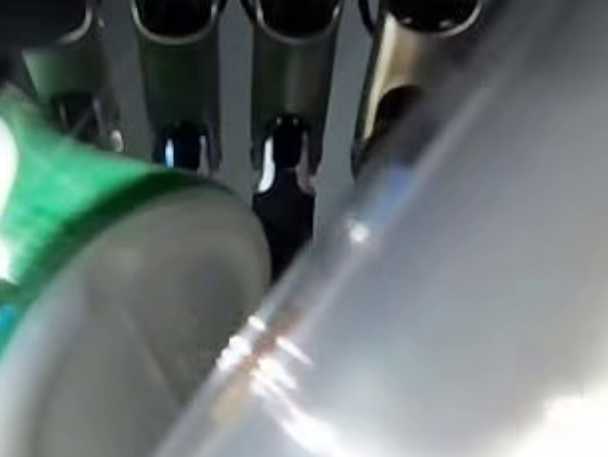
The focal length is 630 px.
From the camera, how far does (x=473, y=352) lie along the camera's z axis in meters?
0.100

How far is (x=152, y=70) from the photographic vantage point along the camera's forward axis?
11.7cm

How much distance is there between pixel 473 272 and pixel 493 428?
0.94 inches

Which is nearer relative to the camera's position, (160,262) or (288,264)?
(160,262)

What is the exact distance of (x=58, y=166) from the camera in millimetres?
82

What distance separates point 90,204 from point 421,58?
0.179 ft

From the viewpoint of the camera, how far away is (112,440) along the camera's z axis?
88 millimetres

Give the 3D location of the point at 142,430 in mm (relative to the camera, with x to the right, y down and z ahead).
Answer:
(-25, 31, 93)

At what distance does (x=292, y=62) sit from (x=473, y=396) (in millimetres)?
63

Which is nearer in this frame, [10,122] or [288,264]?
[10,122]

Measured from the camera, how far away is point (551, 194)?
99mm

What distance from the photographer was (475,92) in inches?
4.07

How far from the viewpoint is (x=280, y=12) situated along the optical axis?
4.21 inches

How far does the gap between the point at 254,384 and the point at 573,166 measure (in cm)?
5.9

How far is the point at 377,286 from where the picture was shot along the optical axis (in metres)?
0.104

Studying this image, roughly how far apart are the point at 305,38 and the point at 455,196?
3.6 centimetres

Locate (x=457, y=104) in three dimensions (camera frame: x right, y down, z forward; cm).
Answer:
(2.4, -1.9, 10.4)

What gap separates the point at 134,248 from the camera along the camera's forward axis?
7.8cm

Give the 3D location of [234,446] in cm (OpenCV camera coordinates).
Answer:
(-1.2, 3.8, 10.6)

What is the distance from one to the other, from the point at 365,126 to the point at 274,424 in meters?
0.052
